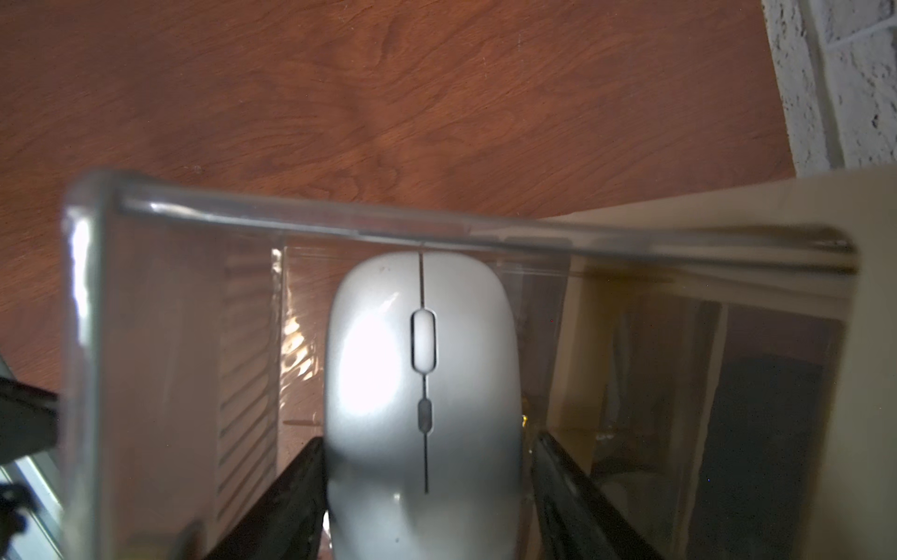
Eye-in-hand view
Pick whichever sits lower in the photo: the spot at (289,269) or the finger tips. In the photo, the finger tips appear lower than the spot at (289,269).
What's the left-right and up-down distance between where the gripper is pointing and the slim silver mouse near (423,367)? The alignment correction needed for the slim silver mouse near (423,367) in the end effector's frame is 4 mm to the left and 30 mm up.
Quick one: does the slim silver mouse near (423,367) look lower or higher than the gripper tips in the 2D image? The slim silver mouse near (423,367) is higher in the 2D image.
